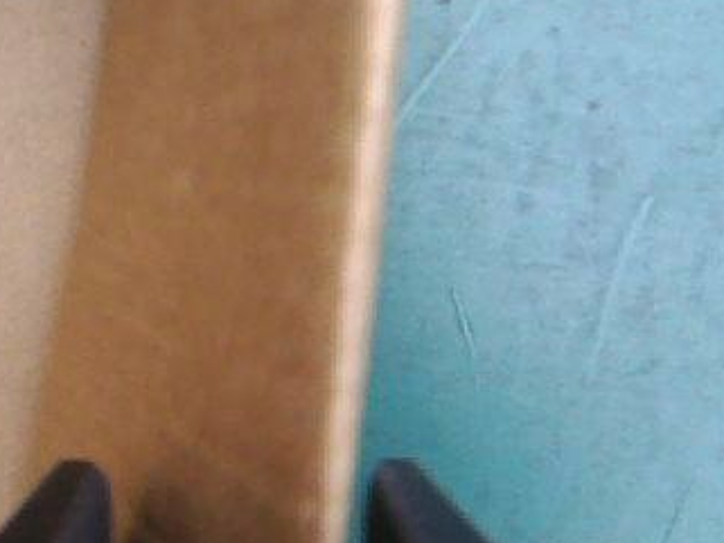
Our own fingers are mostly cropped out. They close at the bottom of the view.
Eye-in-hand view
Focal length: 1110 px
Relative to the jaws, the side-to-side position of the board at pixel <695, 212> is 3.1 inches to the right.
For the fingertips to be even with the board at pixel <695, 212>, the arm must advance 3.0 inches.
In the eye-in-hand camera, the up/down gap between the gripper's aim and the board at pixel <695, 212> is 0.5 inches up.
